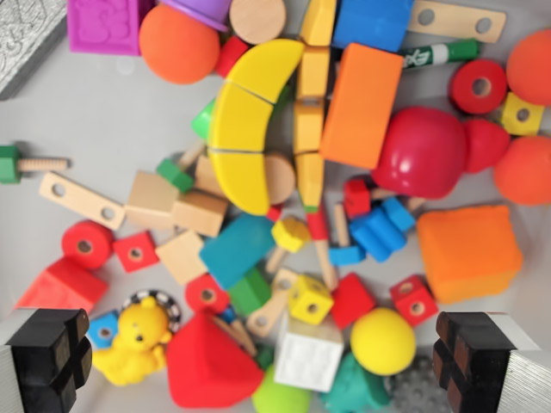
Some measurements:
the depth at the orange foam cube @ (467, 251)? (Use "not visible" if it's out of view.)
0.391 meters

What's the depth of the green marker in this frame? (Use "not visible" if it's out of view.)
0.372 meters

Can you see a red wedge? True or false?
true

